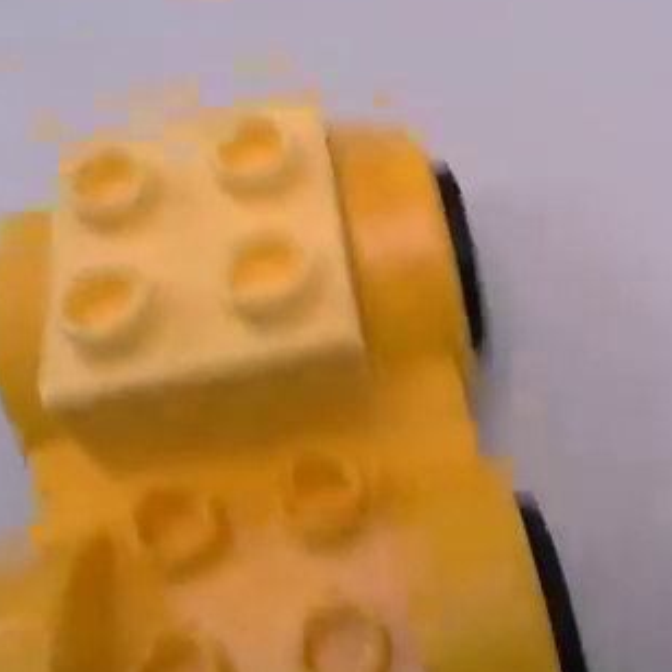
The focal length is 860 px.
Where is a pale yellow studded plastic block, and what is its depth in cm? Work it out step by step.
Position in the image: (201, 271)
Opposite edges: (50, 278), (342, 225)
Apparent size = √((342 - 50)² + (278 - 225)²) = 297 px
Actual size ≈ 3.1 cm
Depth = focal length · actual size / apparent size = 860 · 3.1 / 297 = 9.0 cm
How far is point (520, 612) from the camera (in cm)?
7.3
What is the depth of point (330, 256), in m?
0.087
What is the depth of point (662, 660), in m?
0.099
